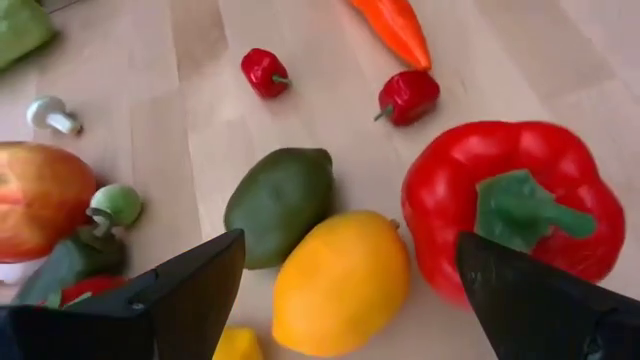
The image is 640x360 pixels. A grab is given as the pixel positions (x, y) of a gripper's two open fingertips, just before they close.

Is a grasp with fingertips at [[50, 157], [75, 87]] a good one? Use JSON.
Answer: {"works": true}

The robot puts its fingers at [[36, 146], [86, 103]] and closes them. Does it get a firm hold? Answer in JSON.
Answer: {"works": true}

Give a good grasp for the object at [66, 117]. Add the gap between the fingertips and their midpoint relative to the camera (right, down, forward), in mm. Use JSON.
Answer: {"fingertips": [[39, 142], [84, 107]], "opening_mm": 48, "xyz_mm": [-228, -51, 280]}

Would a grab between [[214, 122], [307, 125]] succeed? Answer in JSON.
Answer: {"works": false, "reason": "misses"}

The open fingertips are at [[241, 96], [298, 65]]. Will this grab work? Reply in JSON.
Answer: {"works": true}

